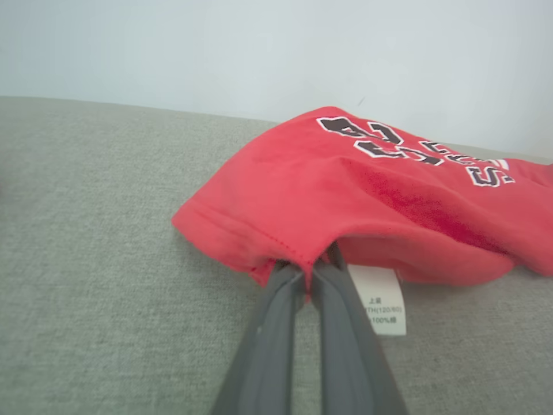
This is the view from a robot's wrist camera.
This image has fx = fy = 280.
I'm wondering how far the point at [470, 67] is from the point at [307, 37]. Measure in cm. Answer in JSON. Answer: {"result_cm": 31.9}
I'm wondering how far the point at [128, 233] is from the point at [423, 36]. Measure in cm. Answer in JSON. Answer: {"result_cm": 55.4}
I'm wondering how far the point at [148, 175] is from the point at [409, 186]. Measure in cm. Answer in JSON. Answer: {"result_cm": 18.3}
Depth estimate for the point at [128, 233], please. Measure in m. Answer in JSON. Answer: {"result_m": 0.170}
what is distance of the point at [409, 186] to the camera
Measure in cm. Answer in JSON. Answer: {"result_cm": 16.7}
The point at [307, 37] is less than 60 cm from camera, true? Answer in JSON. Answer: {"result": true}
